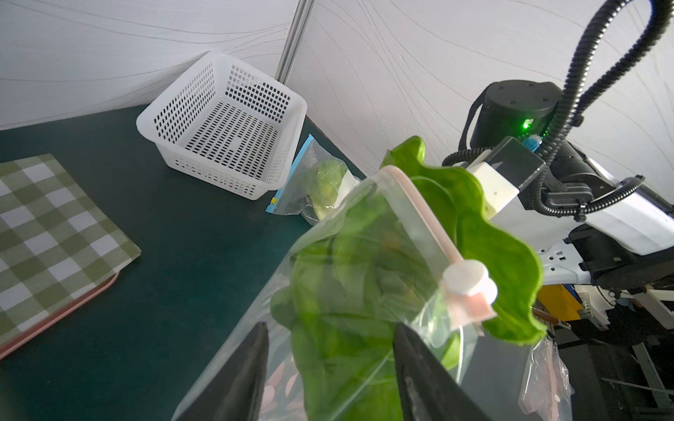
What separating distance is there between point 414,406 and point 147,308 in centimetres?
41.2

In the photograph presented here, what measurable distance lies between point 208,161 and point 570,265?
0.663 m

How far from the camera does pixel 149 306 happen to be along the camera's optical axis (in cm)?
34.9

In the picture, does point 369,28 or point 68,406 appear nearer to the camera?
point 68,406

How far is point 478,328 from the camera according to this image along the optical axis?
3.55 inches

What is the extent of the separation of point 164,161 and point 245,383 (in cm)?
53.2

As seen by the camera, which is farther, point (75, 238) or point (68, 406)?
point (75, 238)

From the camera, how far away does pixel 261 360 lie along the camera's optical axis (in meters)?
0.085

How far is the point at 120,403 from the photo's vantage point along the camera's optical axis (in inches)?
11.37

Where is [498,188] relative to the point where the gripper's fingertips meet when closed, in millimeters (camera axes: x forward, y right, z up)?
(66, 113, 60)

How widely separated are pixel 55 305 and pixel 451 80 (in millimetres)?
843

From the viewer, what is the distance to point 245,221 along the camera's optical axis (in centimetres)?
49.4

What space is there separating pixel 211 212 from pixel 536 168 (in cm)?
49.4

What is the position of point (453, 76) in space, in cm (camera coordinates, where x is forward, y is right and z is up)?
(60.7, 31.0, 30.8)

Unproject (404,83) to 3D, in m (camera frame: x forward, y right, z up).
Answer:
(0.679, 0.204, 0.324)

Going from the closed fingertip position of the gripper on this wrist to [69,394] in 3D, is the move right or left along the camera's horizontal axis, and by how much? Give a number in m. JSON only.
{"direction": "left", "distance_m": 0.307}

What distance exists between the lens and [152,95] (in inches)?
21.29

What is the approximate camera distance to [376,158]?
32.86 inches

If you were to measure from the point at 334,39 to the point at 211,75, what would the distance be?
384mm

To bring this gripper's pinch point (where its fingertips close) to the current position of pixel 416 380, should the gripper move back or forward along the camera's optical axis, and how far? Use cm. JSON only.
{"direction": "back", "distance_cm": 2.2}

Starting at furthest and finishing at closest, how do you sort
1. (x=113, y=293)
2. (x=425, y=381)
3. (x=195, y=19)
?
(x=195, y=19)
(x=113, y=293)
(x=425, y=381)

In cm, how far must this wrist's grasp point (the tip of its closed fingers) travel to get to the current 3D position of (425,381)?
3.8

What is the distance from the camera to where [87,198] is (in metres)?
0.373

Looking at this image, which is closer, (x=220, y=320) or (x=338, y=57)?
(x=220, y=320)

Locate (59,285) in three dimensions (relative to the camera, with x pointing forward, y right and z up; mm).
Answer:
(307, -358, -101)

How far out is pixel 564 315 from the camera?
0.843 meters

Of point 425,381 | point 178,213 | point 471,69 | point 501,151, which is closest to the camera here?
point 425,381
